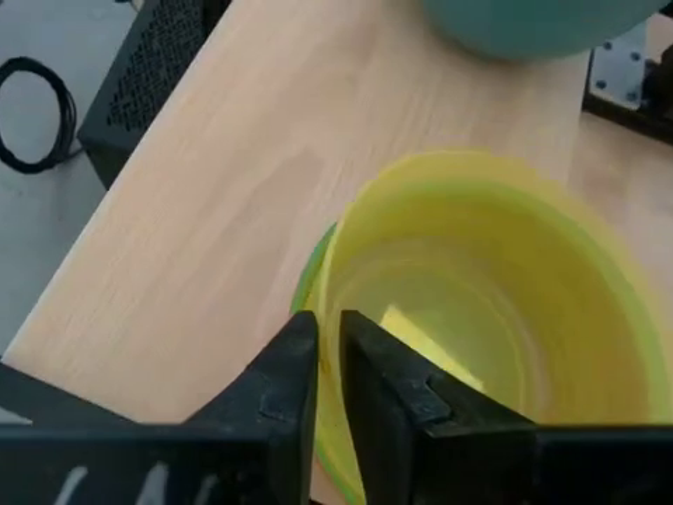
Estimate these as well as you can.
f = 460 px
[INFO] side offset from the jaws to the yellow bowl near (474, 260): right 5.1 centimetres
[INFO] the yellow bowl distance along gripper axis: 4.6 centimetres
